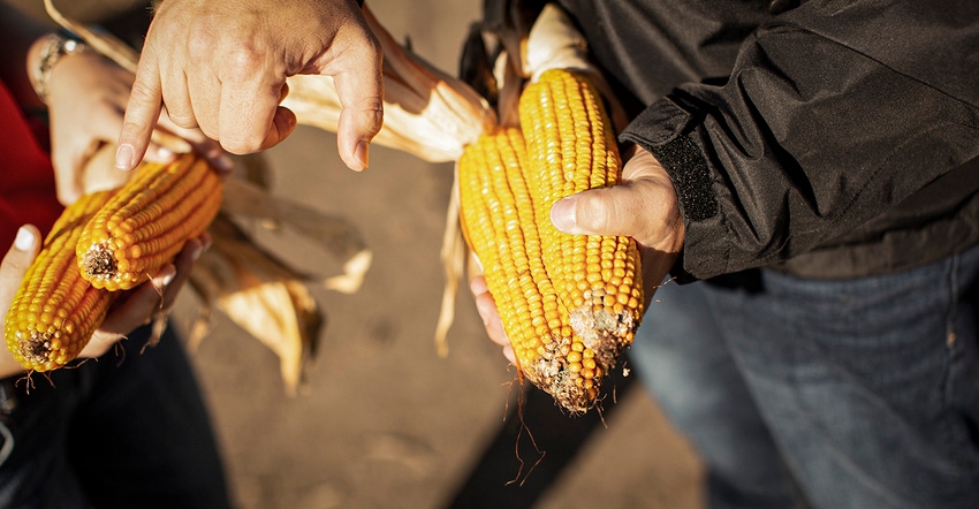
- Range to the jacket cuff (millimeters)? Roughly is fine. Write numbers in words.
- Five hundred fourteen millimetres
